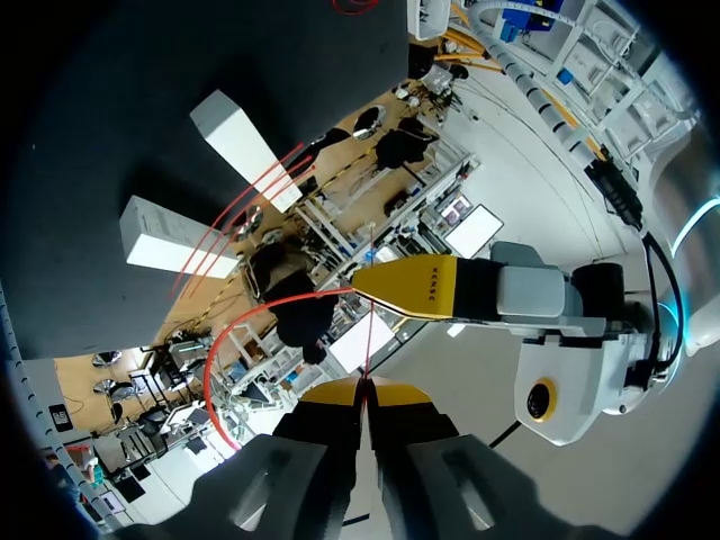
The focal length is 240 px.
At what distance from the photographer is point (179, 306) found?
170.1 centimetres

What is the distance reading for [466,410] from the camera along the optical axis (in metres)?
2.48

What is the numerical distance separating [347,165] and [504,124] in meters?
1.75

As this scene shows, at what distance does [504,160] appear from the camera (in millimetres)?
2271

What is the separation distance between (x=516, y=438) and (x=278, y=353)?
4.50 meters

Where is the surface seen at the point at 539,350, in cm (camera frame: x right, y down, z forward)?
(11.3, 4.9, 11.9)

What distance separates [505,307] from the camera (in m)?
0.08

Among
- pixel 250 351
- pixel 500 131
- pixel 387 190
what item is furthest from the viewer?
pixel 250 351

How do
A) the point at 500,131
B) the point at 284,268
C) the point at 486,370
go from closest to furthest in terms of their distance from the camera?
the point at 284,268, the point at 500,131, the point at 486,370

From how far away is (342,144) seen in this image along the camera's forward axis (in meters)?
1.76

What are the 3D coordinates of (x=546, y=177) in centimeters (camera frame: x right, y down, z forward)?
(196.9, -107.2, 187.0)

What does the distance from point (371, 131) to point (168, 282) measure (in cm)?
190.1

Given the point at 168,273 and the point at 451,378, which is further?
the point at 451,378

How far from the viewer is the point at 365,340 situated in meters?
2.27

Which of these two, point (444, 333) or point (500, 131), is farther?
point (444, 333)

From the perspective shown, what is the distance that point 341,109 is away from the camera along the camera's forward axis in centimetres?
46.9

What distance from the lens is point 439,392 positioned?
2.95 meters

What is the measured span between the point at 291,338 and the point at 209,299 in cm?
115.4

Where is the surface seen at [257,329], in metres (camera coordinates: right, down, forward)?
(-2.018, 0.996, 3.997)

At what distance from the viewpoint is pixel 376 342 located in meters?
2.25

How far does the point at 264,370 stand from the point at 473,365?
156.71 inches

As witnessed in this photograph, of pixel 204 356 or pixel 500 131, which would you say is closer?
pixel 500 131

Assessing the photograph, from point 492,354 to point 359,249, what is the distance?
2430 mm
